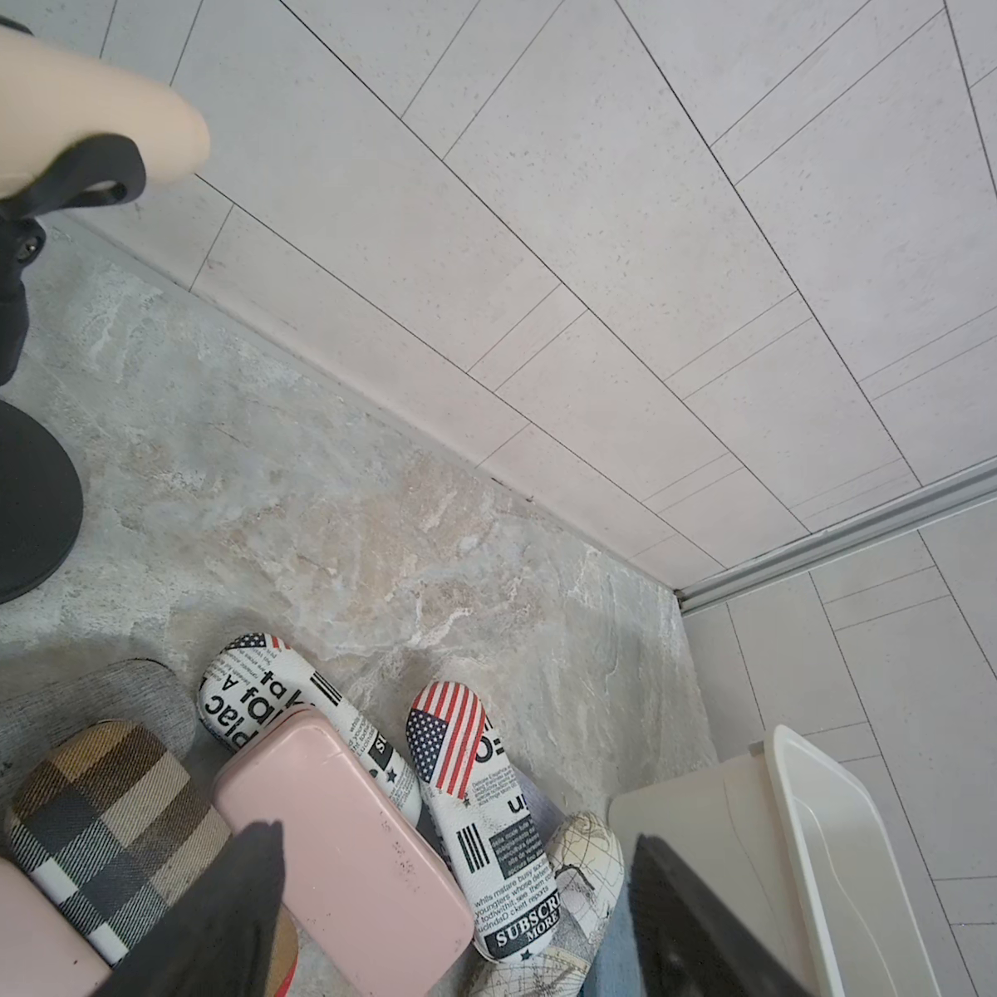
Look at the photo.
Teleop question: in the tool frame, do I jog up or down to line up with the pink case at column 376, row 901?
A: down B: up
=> A
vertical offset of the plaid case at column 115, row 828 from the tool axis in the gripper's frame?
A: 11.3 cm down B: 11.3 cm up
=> A
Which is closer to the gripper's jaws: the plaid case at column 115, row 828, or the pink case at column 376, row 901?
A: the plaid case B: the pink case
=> A
